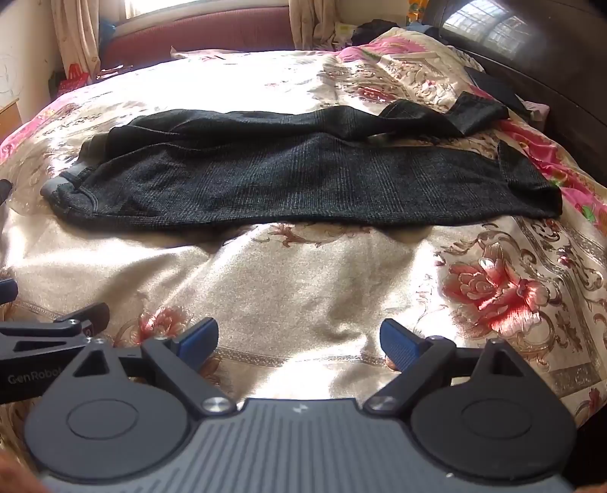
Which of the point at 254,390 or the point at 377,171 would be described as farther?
the point at 377,171

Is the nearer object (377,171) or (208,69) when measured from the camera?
(377,171)

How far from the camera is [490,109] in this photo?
17.80 inches

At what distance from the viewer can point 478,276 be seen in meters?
0.209

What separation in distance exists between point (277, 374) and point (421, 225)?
0.207 m

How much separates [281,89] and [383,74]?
0.325 meters

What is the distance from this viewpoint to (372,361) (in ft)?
0.558

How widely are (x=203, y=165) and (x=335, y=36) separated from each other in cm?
206.3

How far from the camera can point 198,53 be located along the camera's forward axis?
5.127 feet

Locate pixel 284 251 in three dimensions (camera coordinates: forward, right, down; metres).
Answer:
(0.236, -0.013, -0.004)

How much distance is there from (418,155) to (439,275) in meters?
0.226

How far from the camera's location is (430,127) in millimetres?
399

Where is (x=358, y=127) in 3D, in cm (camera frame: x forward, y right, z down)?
(38.6, 8.7, -19.3)

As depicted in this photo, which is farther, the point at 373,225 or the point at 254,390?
the point at 373,225

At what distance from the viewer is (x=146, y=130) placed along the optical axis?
0.341m

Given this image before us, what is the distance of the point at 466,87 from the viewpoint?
526 mm

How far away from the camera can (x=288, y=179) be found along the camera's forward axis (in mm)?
305

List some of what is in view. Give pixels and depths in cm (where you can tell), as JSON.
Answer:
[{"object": "glossy floral bedspread", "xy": [493, 288], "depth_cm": 19.2}, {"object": "dark headboard", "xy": [531, 57]}]
